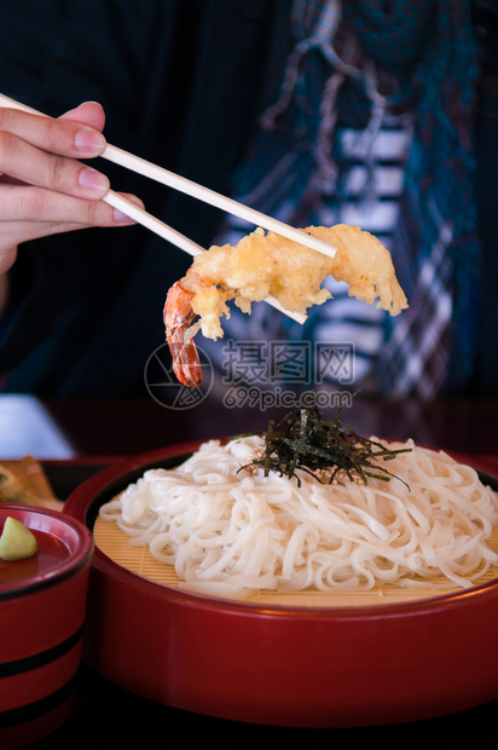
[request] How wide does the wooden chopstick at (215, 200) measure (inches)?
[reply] 0.3 inches.
